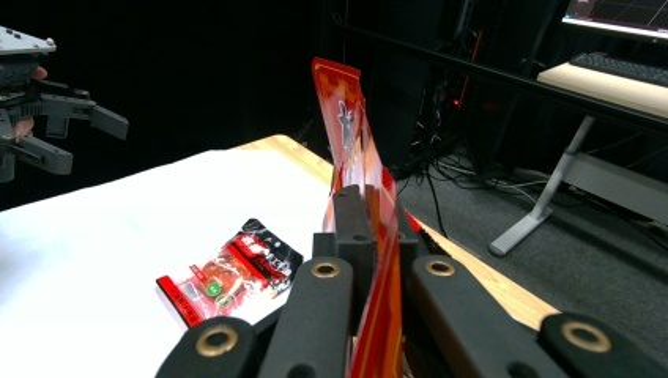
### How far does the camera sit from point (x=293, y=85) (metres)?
1.66

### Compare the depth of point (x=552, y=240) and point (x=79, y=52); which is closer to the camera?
point (x=79, y=52)

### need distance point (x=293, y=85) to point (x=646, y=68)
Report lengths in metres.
1.36

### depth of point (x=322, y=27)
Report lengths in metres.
1.44

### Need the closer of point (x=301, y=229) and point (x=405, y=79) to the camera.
point (x=301, y=229)

